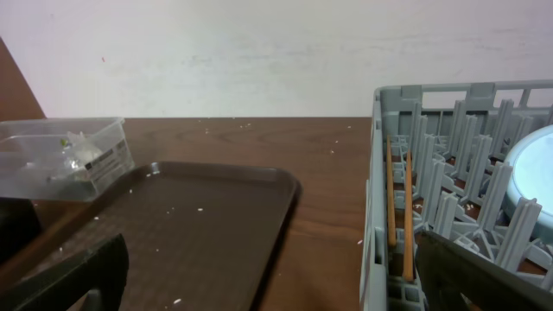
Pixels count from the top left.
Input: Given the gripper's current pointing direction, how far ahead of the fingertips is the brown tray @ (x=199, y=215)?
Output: Roughly 24.1 centimetres.
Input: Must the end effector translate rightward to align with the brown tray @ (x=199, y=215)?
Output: No
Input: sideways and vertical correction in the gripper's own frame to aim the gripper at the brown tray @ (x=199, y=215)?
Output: Left 10.4 centimetres, down 16.4 centimetres.
